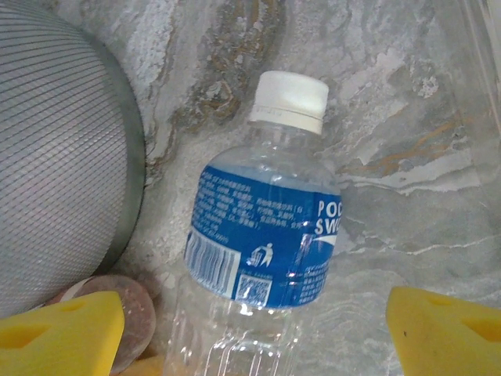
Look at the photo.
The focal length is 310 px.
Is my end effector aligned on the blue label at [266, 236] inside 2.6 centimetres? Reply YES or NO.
YES
